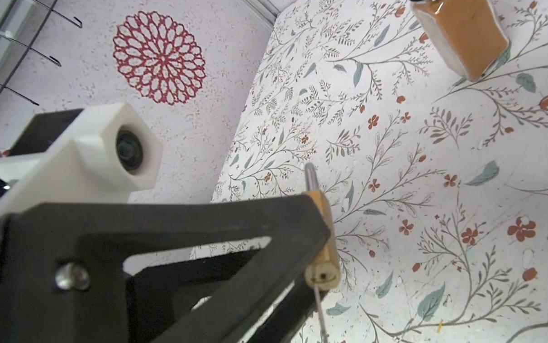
- Between pixel 6,190 and pixel 324,75, how far is it, in inches?
- 16.1 inches
- Please tell me the depth of pixel 382,28 as seen from the camera. I need it in inches.
- 15.7 inches
- How much further from the camera does pixel 324,75 appear to be than pixel 202,214, in inches?
- 15.1 inches
- When you look at this photo, can you tell me which of the two, pixel 6,190 or pixel 419,297, is positioned farther away from the camera that took it?
- pixel 419,297
- How much more distant than pixel 199,320 is pixel 116,125, in inches?
- 2.8 inches
